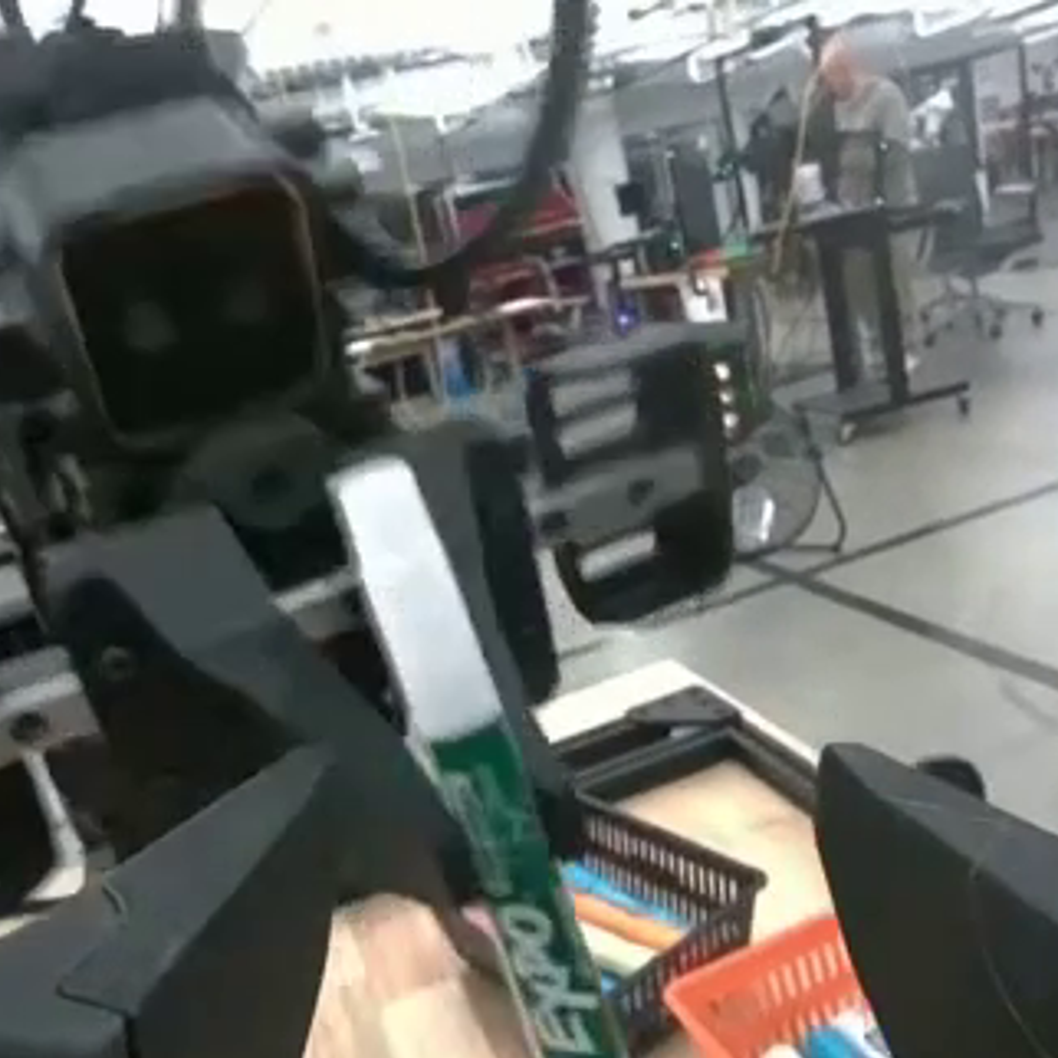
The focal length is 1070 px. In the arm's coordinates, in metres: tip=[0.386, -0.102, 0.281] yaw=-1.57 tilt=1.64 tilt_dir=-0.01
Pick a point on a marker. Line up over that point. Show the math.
Marker: pixel (478, 819)
Going straight down, the gripper lands at: (611, 994)
Offset right in the image ≈ -0.011 m
Offset up in the image ≈ 0.006 m
Image right, in the arm's axes = (cos(yaw), sin(yaw)) = (cos(-1.57), sin(-1.57)) = (0.001, -1.000)
Image up, in the arm's axes = (-sin(yaw), cos(yaw)) = (1.000, 0.001)
Move = offset right × image right + offset up × image up = -0.011 × (0.001, -1.000) + 0.006 × (1.000, 0.001) = (0.006, 0.011) m
Goal = tip + move = (0.386, -0.102) + (0.006, 0.011) = (0.392, -0.091) m
Length of the move = √(0.006² + 0.011²) = 0.013 m
Lined up already (within 0.02 m)? 0.013 < 0.02, so yes
